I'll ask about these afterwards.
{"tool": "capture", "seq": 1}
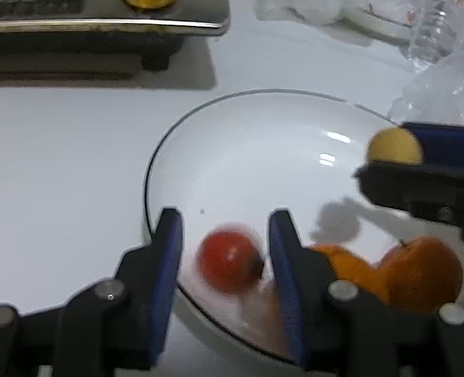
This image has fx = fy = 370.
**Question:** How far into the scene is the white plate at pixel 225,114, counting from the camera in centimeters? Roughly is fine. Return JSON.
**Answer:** {"answer_cm": 21}

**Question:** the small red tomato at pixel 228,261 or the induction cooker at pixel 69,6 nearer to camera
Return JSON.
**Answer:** {"answer": "small red tomato"}

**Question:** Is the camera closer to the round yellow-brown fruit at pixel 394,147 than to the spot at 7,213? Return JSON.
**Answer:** {"answer": true}

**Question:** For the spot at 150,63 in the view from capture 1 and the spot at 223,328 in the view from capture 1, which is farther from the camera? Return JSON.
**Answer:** {"answer": "spot at 150,63 in the view from capture 1"}

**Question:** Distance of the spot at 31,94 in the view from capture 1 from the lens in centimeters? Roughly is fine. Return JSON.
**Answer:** {"answer_cm": 24}

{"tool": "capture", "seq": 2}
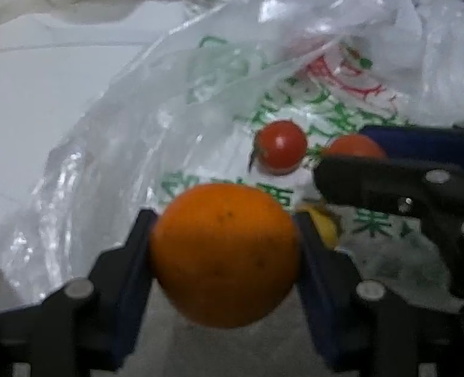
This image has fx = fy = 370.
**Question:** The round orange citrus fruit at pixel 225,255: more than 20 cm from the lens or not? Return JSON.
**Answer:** {"answer": false}

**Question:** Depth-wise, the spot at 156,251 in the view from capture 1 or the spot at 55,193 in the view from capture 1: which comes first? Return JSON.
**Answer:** {"answer": "spot at 156,251 in the view from capture 1"}

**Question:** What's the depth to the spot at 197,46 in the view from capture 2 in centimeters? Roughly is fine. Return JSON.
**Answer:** {"answer_cm": 18}

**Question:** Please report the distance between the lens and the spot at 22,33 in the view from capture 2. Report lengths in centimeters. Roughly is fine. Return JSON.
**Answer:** {"answer_cm": 26}

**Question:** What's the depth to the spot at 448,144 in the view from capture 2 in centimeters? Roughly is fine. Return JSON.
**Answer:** {"answer_cm": 13}

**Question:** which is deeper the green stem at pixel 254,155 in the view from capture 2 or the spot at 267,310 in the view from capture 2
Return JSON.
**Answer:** {"answer": "green stem at pixel 254,155 in the view from capture 2"}

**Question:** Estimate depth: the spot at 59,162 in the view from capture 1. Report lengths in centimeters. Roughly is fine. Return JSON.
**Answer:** {"answer_cm": 20}

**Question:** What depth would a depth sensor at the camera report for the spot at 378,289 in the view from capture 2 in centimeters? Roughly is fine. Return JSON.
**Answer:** {"answer_cm": 8}

